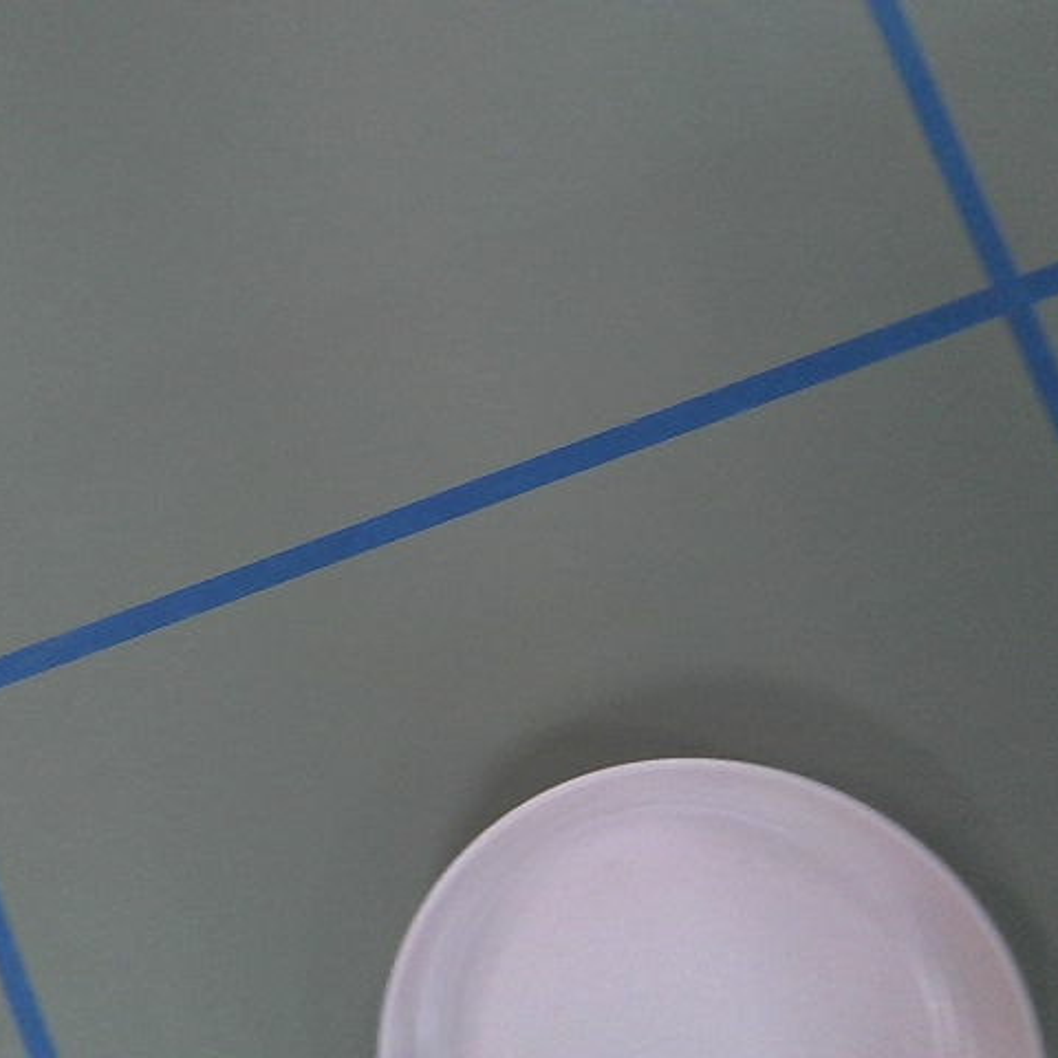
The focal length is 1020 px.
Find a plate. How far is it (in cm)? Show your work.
Pixel: (660, 909)
Edges: (422, 909), (981, 909)
Span in the image = 981 - 422 = 559 px
Physical span ≈ 16.8 cm
Depth = focal length * physical span / span in the image = 1020 * 16.8 / 559 = 30.7 cm
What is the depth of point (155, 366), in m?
0.355
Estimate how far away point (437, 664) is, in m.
0.345
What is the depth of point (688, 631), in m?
0.339
